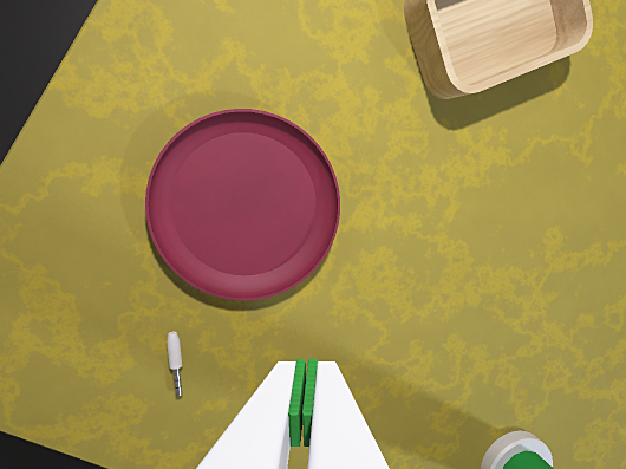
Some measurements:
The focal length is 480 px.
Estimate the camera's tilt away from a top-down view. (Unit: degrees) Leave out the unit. 15
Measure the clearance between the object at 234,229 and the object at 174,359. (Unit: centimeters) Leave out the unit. 5.0
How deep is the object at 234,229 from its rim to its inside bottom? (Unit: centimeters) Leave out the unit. 1.7
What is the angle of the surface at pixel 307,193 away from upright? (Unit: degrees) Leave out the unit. 90
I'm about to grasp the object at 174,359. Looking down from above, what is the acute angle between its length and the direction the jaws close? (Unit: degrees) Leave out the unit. 88
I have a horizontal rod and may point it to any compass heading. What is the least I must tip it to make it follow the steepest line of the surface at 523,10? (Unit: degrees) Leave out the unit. 0
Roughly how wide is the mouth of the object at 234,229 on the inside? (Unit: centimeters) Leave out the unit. 16.8
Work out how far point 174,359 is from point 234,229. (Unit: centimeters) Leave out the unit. 13.4
